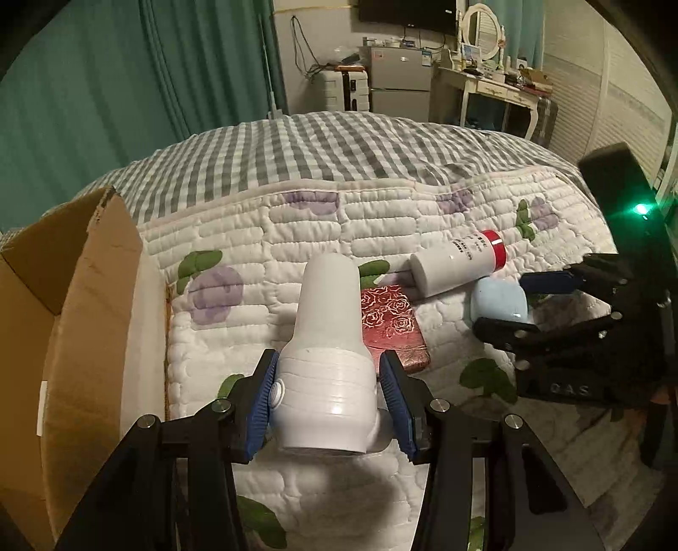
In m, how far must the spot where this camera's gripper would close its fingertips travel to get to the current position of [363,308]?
0.055

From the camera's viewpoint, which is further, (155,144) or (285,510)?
(155,144)

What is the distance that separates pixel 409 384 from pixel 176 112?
2.198 meters

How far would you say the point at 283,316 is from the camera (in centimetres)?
17.5

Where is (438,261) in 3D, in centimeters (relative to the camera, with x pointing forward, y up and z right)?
(17.3, 2.1, 7.9)

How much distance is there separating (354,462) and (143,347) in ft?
0.450

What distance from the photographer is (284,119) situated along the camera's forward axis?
301mm

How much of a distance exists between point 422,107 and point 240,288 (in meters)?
1.759

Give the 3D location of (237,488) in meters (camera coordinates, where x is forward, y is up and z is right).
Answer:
(0.108, -0.111, -0.051)

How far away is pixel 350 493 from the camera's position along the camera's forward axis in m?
0.105

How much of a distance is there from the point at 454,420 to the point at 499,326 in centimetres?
10.8

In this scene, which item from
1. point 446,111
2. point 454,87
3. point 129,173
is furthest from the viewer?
point 446,111

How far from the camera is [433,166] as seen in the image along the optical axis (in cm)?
24.7

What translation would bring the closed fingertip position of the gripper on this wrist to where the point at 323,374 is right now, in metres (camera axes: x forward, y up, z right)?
(-0.043, 0.006, -0.001)

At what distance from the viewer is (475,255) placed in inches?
6.71

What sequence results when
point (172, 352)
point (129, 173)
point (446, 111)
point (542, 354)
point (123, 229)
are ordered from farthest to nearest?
point (446, 111) → point (129, 173) → point (172, 352) → point (123, 229) → point (542, 354)

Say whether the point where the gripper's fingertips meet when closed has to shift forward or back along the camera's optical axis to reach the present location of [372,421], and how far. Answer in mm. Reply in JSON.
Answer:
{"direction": "back", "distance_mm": 44}

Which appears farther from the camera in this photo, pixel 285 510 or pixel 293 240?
pixel 293 240

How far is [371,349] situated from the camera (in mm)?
154

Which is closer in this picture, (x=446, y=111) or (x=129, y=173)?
(x=129, y=173)

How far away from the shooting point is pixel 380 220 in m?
0.195

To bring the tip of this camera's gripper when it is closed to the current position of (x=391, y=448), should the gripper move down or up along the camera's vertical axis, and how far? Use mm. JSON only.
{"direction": "down", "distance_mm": 51}

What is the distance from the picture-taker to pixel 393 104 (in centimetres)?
127.6

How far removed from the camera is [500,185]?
0.678 ft

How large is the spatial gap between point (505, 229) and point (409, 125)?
0.211 meters

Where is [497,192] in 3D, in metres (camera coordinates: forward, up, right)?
(0.204, 0.096, 0.167)
